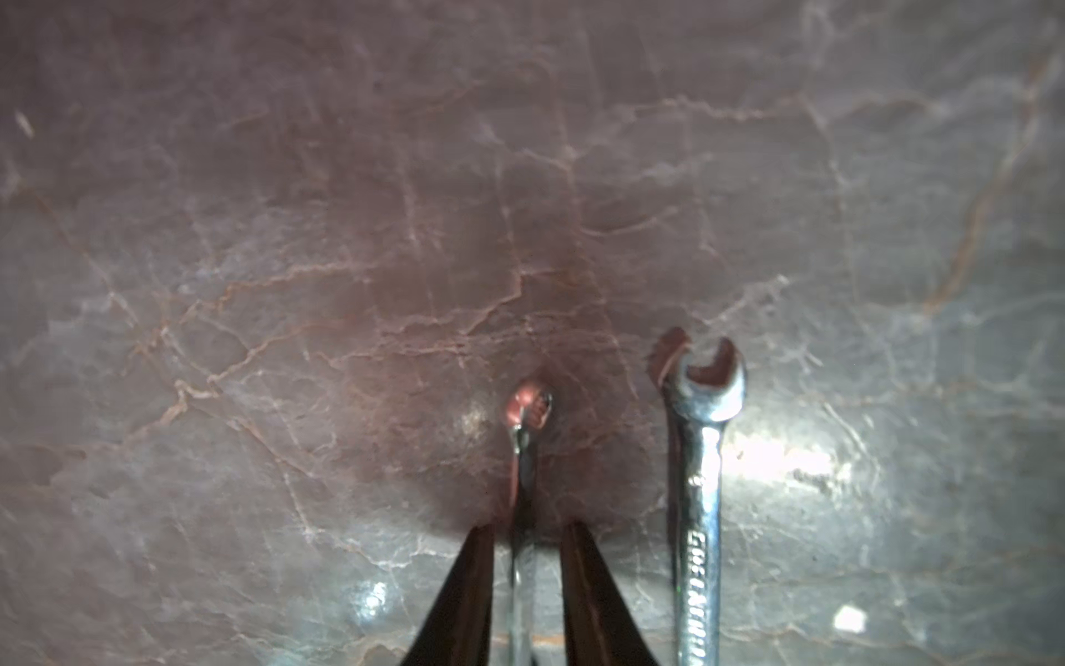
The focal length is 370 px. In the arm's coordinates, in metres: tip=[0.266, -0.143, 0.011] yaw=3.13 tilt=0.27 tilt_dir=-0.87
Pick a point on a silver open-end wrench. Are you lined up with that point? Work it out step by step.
Silver open-end wrench: at (704, 392)
Spot straight below the gripper: (531, 531)
Error right in the image ≈ 0.038 m
Error up in the image ≈ 0.040 m
Image right, in the arm's axes = (cos(yaw), sin(yaw)) = (cos(3.13), sin(3.13)) = (-1.000, 0.012)
Image up, in the arm's axes = (-sin(yaw), cos(yaw)) = (-0.012, -1.000)
Move = error right · image right + error up · image up = 0.038 · (-1.000, 0.012) + 0.040 · (-0.012, -1.000) = (-0.038, -0.040) m
New position = tip + move = (0.266, -0.143) + (-0.038, -0.040) = (0.228, -0.183) m
Length of the move = √((-0.038)² + (-0.040)²) = 0.055 m
Lined up (within 0.02 m)? 0.055 ≥ 0.02, so no
